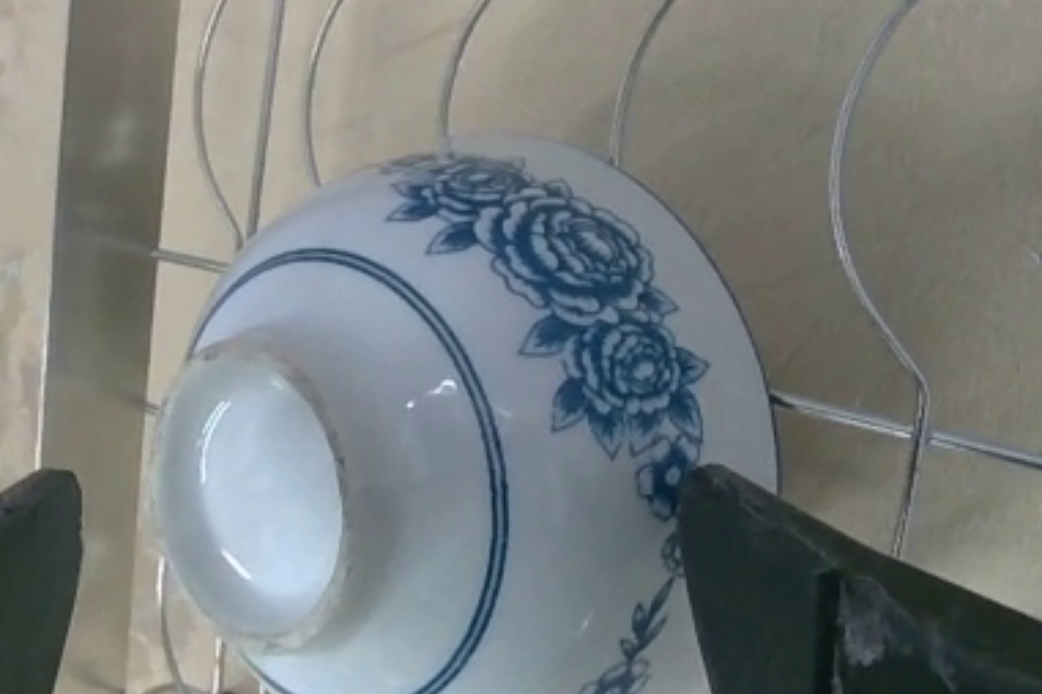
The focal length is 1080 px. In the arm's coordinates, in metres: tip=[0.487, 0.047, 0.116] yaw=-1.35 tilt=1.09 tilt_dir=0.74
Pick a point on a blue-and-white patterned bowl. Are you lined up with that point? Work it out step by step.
Blue-and-white patterned bowl: at (444, 403)
Spot straight below the gripper: (379, 491)
Error right in the picture ~ 0.007 m
Error up in the picture ~ 0.012 m
Picture right, in the arm's axes = (cos(yaw), sin(yaw)) = (cos(-1.35), sin(-1.35)) = (0.219, -0.976)
Picture up, in the arm's axes = (-sin(yaw), cos(yaw)) = (0.976, 0.219)
Move = error right * picture right + error up * picture up = 0.007 * (0.219, -0.976) + 0.012 * (0.976, 0.219) = (0.013, -0.004) m
Target = tip + move = (0.487, 0.047) + (0.013, -0.004) = (0.500, 0.043) m
Distance to move = sqrt(0.013**2 + (-0.004)**2) = 0.014 m
Lined up (within 0.02 m)? 0.014 < 0.02, so yes
